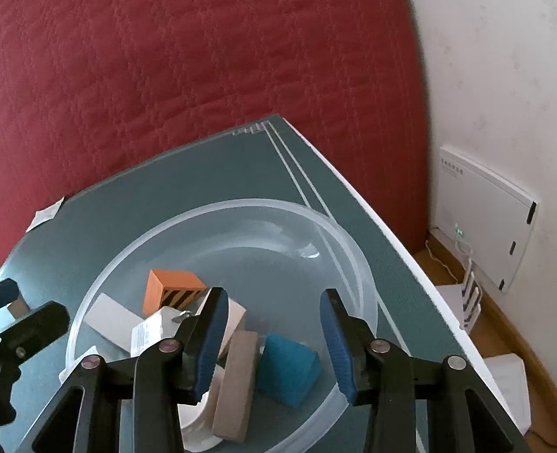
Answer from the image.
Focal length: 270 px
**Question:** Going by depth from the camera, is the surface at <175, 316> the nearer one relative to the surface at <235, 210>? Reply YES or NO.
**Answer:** YES

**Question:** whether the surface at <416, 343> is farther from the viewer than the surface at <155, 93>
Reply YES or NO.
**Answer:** NO

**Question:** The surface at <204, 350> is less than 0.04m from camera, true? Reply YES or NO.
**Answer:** NO

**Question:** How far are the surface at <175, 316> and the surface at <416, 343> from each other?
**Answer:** about 0.145m

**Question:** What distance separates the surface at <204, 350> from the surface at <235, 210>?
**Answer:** about 0.164m

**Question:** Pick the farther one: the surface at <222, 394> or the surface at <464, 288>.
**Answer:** the surface at <464, 288>

